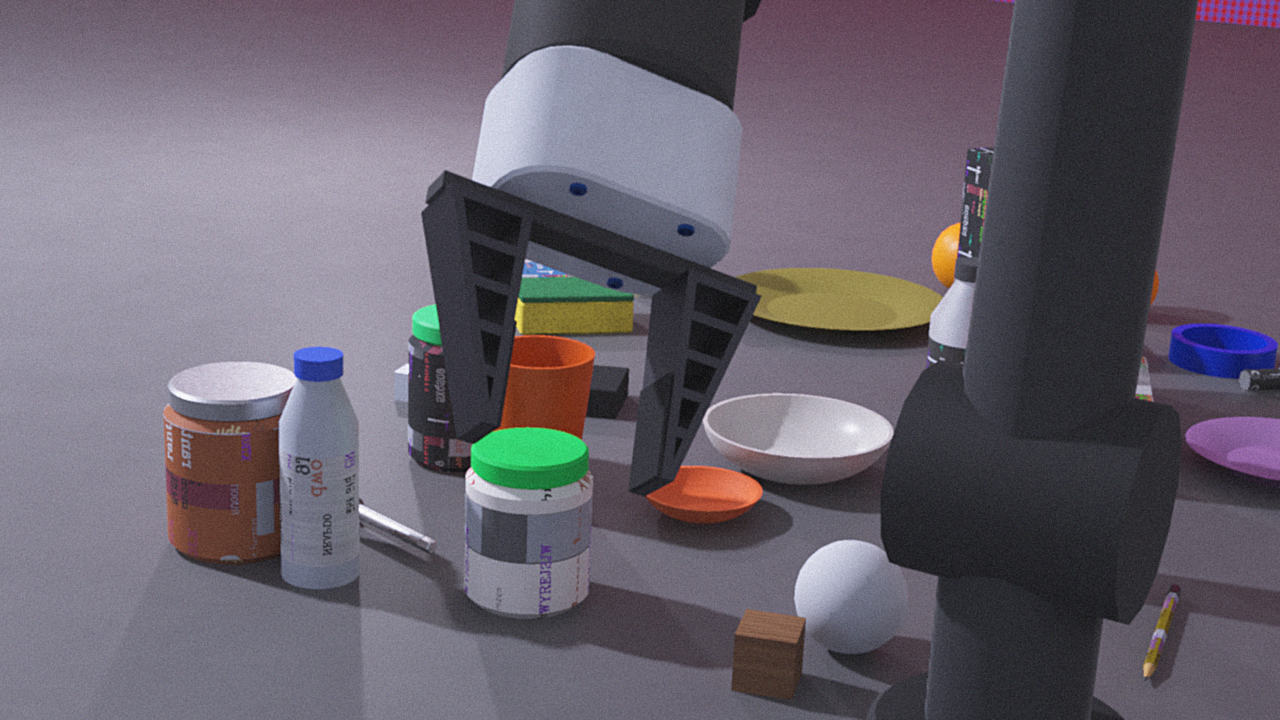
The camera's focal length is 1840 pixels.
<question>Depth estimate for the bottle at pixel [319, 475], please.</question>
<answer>3.7 ft</answer>
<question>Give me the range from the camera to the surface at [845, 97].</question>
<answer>10.0 ft</answer>
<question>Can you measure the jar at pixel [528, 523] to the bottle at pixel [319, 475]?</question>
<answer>0.4 ft</answer>
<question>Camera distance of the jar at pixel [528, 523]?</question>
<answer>3.6 ft</answer>
